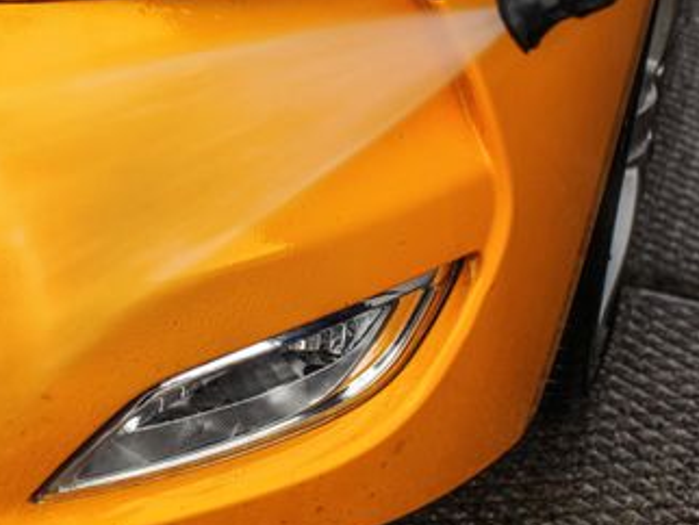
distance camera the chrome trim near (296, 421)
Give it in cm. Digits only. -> 154.9
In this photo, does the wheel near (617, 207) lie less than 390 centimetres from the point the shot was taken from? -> yes
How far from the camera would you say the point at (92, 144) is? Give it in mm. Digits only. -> 1406
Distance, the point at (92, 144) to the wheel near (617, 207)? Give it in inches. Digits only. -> 27.3
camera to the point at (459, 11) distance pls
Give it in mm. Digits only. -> 1474
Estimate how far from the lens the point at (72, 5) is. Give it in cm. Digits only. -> 142.0
